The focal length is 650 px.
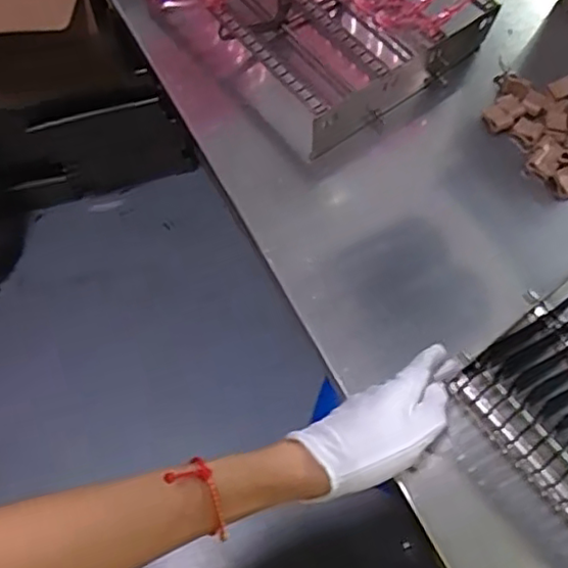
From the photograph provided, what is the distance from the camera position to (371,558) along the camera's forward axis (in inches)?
47.41

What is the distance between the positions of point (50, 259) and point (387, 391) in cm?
124.4

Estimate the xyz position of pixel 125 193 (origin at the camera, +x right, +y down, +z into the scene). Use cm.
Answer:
(-36.9, -21.2, 151.8)

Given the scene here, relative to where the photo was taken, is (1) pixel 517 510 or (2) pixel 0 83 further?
(2) pixel 0 83

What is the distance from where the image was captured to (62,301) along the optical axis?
1540 mm

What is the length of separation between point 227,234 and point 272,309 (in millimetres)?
205

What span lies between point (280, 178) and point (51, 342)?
0.653 m

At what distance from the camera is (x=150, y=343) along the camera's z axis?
1553 mm

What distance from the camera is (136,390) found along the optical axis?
1.541m

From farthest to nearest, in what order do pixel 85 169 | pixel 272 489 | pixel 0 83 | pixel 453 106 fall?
pixel 85 169 → pixel 453 106 → pixel 0 83 → pixel 272 489

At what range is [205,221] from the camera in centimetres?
152.3

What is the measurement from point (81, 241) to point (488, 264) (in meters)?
0.918

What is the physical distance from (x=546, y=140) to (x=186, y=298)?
1067mm

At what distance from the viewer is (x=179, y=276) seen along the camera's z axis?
5.090 ft

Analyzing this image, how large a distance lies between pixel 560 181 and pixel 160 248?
1.091m

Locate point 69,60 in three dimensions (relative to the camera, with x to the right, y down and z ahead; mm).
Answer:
(-354, -370, 1065)

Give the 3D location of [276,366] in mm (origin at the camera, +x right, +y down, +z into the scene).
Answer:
(-16, 186, 1512)

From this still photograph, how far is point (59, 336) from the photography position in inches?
60.65

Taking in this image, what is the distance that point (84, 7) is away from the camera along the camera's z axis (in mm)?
1005

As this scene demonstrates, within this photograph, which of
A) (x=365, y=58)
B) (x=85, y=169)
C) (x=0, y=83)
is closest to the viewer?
(x=365, y=58)

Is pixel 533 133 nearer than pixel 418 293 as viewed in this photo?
Yes

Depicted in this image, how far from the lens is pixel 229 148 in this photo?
133.5cm

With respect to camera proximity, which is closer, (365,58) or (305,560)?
(365,58)
